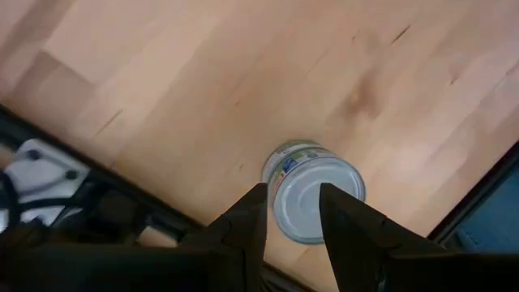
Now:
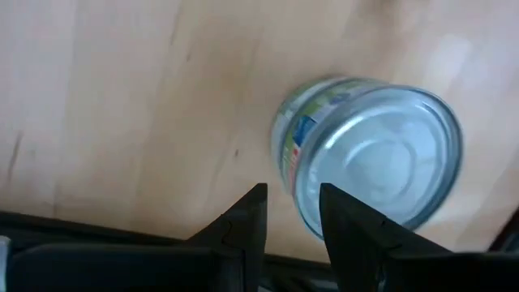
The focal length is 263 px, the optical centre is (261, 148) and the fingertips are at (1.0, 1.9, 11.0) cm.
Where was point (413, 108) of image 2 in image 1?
[345, 172]
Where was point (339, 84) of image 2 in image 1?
[313, 148]
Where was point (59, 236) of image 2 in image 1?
[110, 181]
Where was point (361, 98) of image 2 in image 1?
[322, 159]
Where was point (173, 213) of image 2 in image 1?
[186, 192]
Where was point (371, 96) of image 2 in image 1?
[328, 160]
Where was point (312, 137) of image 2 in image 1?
[293, 171]
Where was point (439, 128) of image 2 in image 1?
[357, 189]
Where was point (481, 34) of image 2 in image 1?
[398, 146]
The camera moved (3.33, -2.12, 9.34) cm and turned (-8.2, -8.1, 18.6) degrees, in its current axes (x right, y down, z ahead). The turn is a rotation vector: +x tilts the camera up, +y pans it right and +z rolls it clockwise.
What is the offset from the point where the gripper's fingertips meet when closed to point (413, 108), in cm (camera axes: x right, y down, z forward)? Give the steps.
In image 1: (345, 172)
Lens distortion: small, but the shift is too small to rely on once the turn is undone
Depth ≈ 11.5 cm
Right of the camera = (x − centre x) × depth ÷ focal length = (413 − 261) × 11.5 ÷ 263 = 6.6 cm
Down from the camera = (y − centre y) × depth ÷ focal length = (108 − 148) × 11.5 ÷ 263 = -1.7 cm
Offset = (right, down, depth) − fingertips = (6.6, -1.7, 11.5) − (1.0, 1.9, 11.0) = (5.6, -3.6, 0.5) cm
If I closed now, would that point be between the fingertips? no
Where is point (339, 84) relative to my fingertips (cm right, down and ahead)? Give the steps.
In image 1: (313, 148)
Lens distortion: small
With the camera's turn undone = (313, 148) rotated by (8.2, 8.1, -18.6) degrees = (344, 86)
Parallax in x = 344 − 339 = 5 px, too small to triangulate
Depth ≈ 13.7 cm
Right of the camera = (x − centre x) × depth ÷ focal length = (339 − 261) × 13.7 ÷ 263 = 4.1 cm
Down from the camera = (y − centre y) × depth ÷ focal length = (84 − 148) × 13.7 ÷ 263 = -3.3 cm
Offset = (right, down, depth) − fingertips = (4.1, -3.3, 13.7) − (1.0, 1.9, 11.0) = (3.1, -5.2, 2.7) cm
If I closed now, would that point be between the fingertips? no
